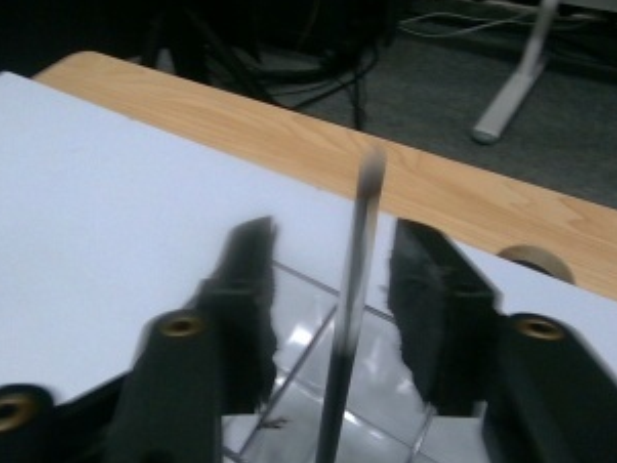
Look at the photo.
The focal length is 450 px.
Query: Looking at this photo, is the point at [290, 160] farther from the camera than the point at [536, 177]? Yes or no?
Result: No.
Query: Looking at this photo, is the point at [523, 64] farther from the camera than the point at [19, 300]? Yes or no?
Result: Yes.
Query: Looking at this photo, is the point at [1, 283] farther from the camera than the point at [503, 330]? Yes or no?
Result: Yes.
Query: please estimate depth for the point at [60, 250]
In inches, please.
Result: 11.9
